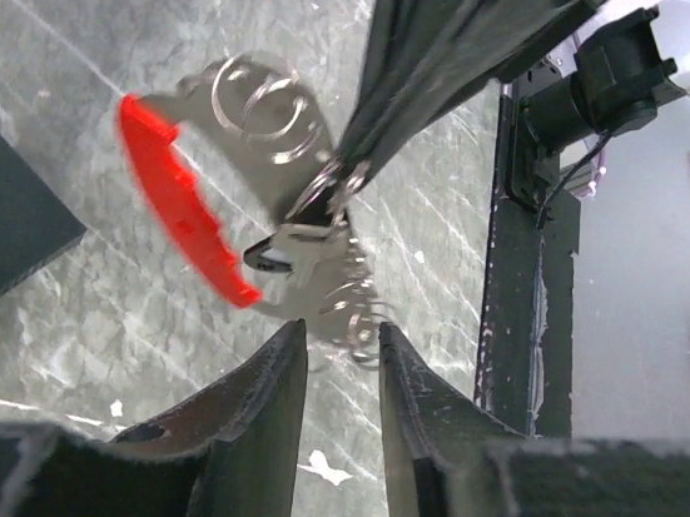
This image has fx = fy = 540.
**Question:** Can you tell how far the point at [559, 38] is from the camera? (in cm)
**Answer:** Approx. 18.6cm.

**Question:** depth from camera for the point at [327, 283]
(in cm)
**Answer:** Approx. 17.6cm.

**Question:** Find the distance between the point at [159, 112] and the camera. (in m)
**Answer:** Approx. 0.173m.

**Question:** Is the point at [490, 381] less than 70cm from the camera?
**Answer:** Yes.

